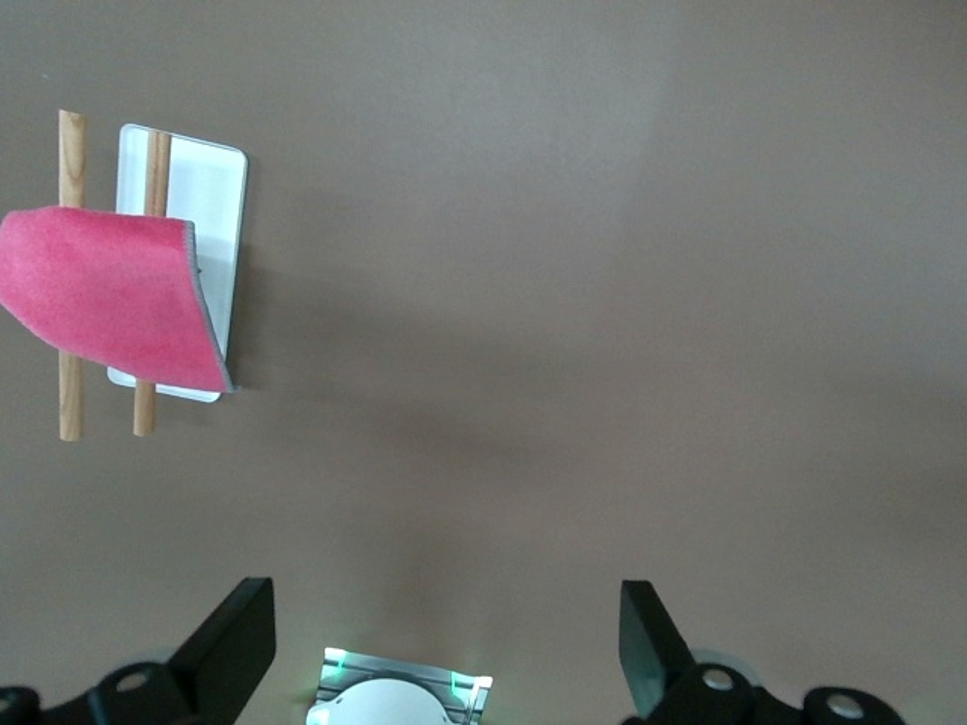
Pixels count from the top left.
1. In the tool frame, what's the up-or-down component of the offset to the pink-red towel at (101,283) from the tool axis, in mm? Roughly is fine. Format: JSON Count down as positive.
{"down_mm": -101}
2. Is the pink-red towel beyond where the jaws end up after a 300 millimetres advance along their pointing direction? Format: JSON
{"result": false}
3. From the wrist camera, does the pink-red towel show up left or right of the gripper? Format: JSON
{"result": "left"}
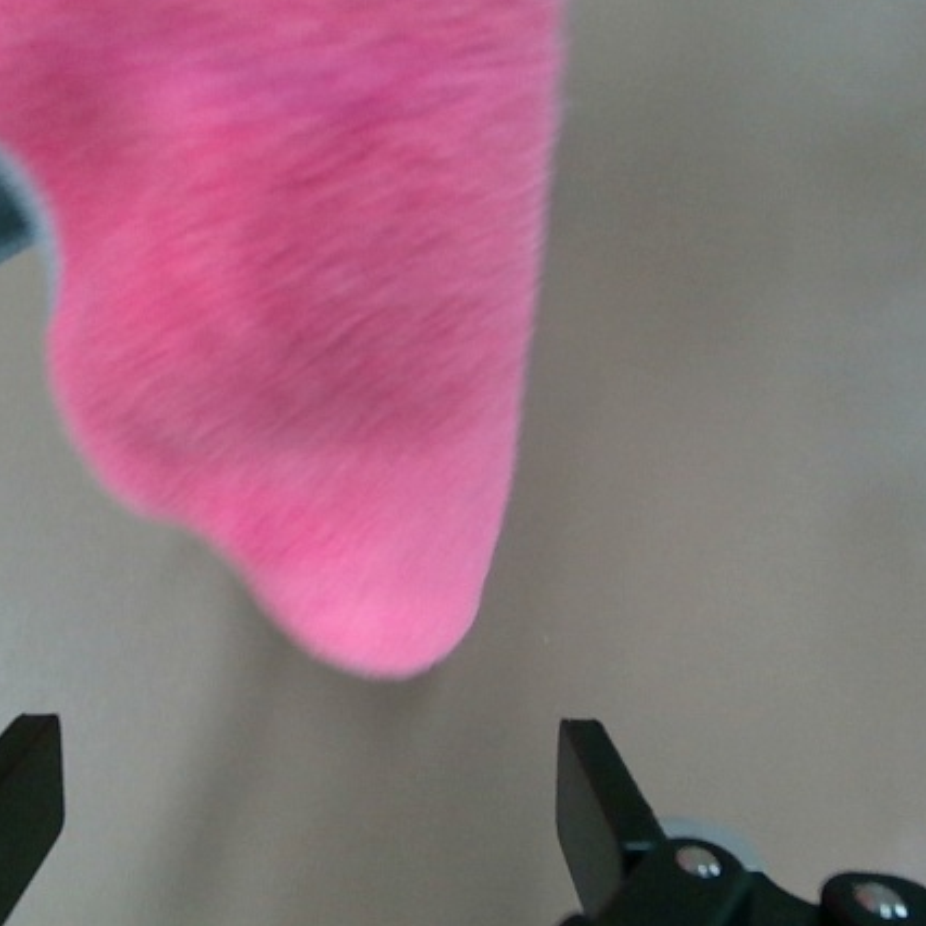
4. In the tool frame, what's the up-or-down component of the offset to the towel at (265,105) from the tool axis, in mm? Roughly is fine. Format: JSON Positive means down.
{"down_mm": -110}
